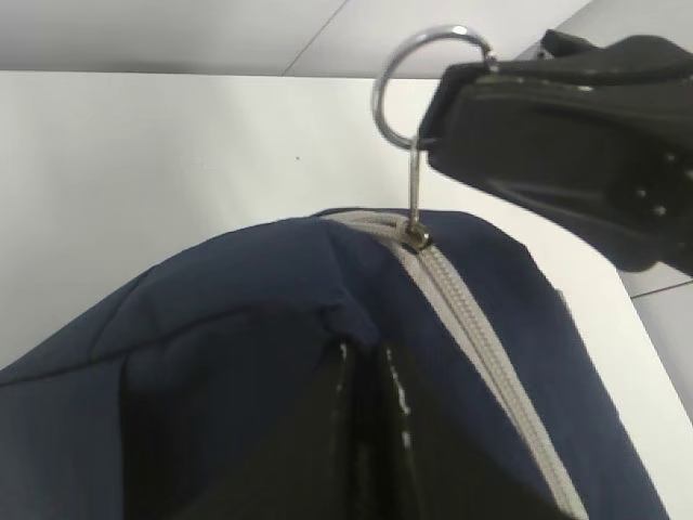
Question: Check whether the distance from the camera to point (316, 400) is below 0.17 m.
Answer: Yes.

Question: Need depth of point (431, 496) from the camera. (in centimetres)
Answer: Roughly 6.5 cm.

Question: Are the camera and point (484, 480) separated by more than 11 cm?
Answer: No.

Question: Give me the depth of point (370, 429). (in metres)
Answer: Roughly 0.093 m.

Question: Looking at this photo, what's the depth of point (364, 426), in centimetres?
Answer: Roughly 9.4 cm.

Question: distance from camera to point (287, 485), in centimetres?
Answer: Roughly 6.8 cm.

